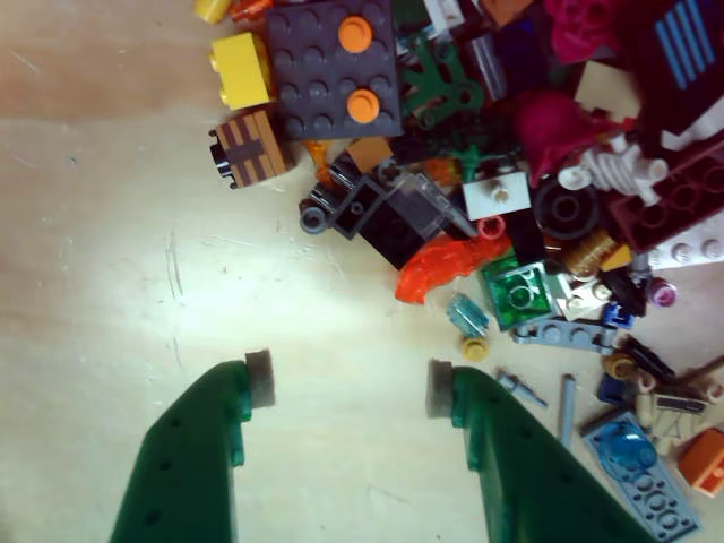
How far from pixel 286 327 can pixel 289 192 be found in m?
0.065

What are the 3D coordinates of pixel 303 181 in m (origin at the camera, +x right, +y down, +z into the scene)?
(-0.024, -0.042, 0.171)

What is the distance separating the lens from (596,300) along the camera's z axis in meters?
0.168

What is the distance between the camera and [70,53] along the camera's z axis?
165mm

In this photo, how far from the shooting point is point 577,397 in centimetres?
19.2

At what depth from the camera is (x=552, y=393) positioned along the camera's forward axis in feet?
0.633

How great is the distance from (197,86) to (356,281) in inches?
4.18

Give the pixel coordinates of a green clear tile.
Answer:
(519, 294)

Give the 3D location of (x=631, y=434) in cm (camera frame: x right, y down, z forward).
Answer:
(13.1, 7.6, 18.9)

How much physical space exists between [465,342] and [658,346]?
0.089 metres

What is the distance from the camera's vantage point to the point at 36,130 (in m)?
0.176

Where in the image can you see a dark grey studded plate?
(329, 62)

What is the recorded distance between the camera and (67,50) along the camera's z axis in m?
0.165

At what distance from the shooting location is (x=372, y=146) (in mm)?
152

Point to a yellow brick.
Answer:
[243, 67]

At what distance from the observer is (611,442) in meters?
0.192

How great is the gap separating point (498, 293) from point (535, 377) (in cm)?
5.3
